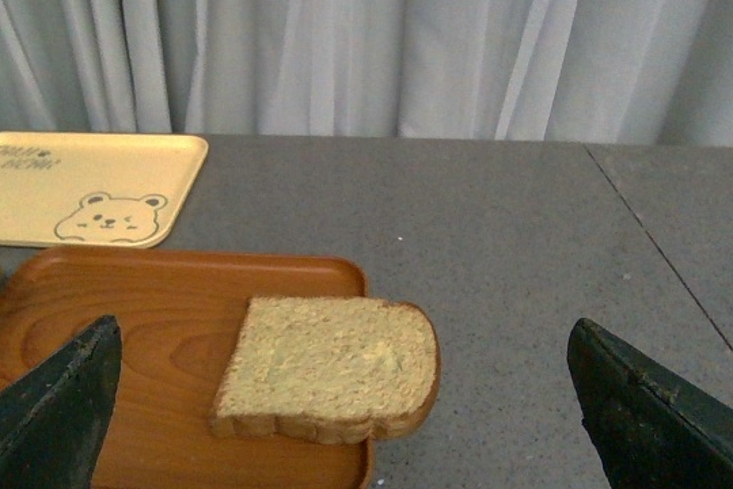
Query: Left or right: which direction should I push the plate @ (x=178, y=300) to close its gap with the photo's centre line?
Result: right
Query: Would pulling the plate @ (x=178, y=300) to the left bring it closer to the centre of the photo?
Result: no
